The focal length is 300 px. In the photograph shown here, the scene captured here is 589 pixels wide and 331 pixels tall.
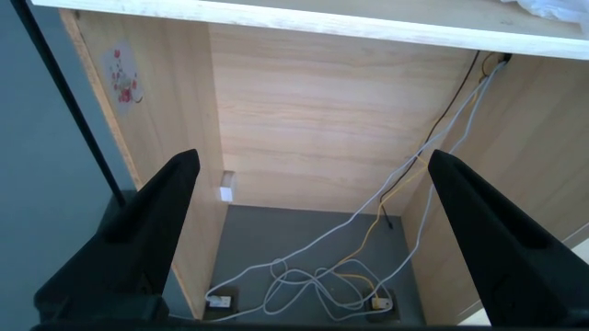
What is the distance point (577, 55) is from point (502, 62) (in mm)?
533

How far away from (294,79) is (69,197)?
3.157 feet

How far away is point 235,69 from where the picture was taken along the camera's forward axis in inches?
32.99

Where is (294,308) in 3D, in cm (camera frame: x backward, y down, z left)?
(-103.9, 46.8, -0.5)

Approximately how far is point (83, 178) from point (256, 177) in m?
0.70

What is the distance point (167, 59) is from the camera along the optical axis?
530mm

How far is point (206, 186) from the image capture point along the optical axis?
0.91 metres

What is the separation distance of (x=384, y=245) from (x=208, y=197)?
0.72 m

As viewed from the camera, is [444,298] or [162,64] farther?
[444,298]

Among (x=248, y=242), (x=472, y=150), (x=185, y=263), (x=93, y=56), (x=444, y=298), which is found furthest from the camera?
(x=248, y=242)

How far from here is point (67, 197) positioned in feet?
3.72

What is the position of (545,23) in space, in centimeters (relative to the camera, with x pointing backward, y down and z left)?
(-32.0, -16.2, -27.1)

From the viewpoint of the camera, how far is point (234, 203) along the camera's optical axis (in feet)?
4.19

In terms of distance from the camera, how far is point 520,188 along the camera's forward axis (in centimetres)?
68.9

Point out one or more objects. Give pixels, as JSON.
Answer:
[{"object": "cables", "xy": [323, 275]}]

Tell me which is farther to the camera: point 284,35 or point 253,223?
point 253,223

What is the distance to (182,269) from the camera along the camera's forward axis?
725mm

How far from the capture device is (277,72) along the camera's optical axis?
2.772 ft
